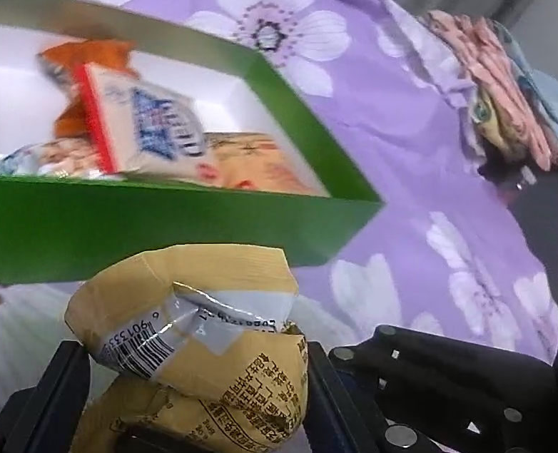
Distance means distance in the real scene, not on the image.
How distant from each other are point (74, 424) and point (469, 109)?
2.738 feet

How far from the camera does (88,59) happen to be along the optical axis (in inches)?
10.16

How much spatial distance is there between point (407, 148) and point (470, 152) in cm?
24.9

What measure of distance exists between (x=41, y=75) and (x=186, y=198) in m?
0.20

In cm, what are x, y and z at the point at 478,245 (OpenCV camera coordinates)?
(34.1, 3.0, 69.3)

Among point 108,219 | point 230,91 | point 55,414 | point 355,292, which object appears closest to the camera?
point 55,414

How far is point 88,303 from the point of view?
0.332ft

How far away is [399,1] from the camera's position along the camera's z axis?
1167mm

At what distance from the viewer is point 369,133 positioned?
24.84 inches

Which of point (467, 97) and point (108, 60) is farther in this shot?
point (467, 97)

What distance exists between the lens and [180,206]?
0.19 metres

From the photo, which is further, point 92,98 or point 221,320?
point 92,98

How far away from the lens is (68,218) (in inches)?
6.34

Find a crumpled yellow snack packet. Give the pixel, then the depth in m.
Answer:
(196, 333), 0.096 m

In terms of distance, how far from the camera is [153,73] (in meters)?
0.35

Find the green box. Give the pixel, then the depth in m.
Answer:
(153, 227), 0.194 m

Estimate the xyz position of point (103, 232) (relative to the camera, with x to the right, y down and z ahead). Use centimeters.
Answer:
(-7.6, 0.3, 18.0)

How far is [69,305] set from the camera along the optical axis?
4.11 inches

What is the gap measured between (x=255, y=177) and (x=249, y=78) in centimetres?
16.9
